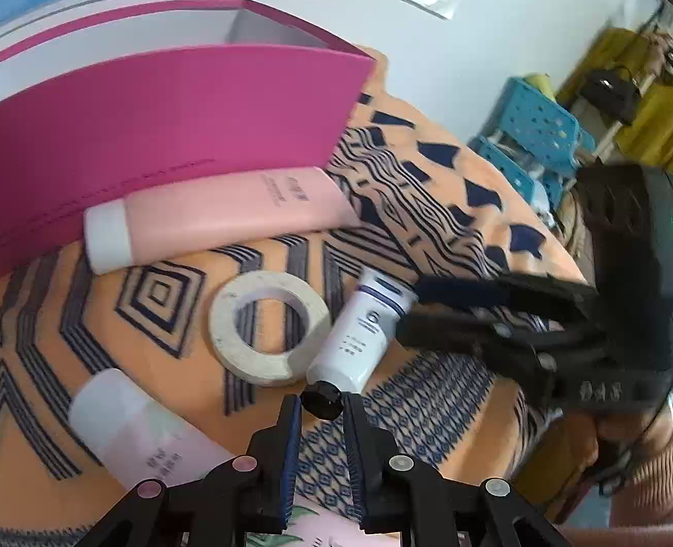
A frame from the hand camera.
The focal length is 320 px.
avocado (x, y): Not found.
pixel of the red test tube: No red test tube in this image.
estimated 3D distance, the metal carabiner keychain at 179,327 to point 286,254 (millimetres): Not in frame.
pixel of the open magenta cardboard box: 143,132
